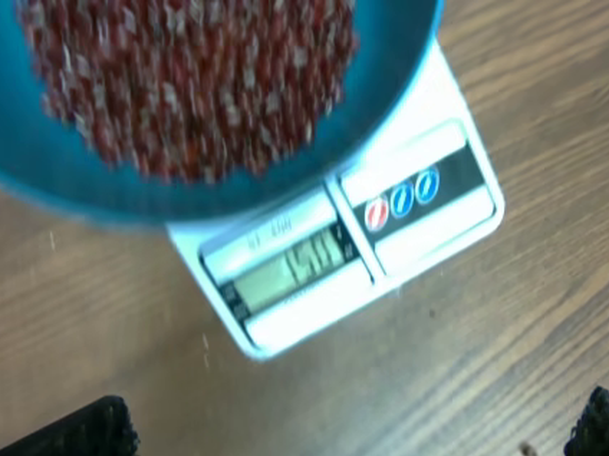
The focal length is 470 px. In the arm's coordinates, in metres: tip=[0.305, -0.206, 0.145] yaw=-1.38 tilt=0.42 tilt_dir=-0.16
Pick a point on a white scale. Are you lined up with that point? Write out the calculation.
White scale: at (292, 264)
Spot straight below the gripper: (319, 310)
Offset right in the picture ≈ -0.013 m
Offset up in the picture ≈ 0.023 m
Picture right, in the arm's axes = (cos(yaw), sin(yaw)) = (cos(-1.38), sin(-1.38)) = (0.190, -0.982)
Picture up, in the arm's axes = (-sin(yaw), cos(yaw)) = (0.982, 0.190)
Move = offset right × picture right + offset up × picture up = -0.013 × (0.190, -0.982) + 0.023 × (0.982, 0.190) = (0.020, 0.017) m
Goal = tip + move = (0.305, -0.206) + (0.020, 0.017) = (0.325, -0.189) m
Length of the move = √(0.020² + 0.017²) = 0.026 m
Lined up (within 0.02 m)? 0.026 ≥ 0.02, so no
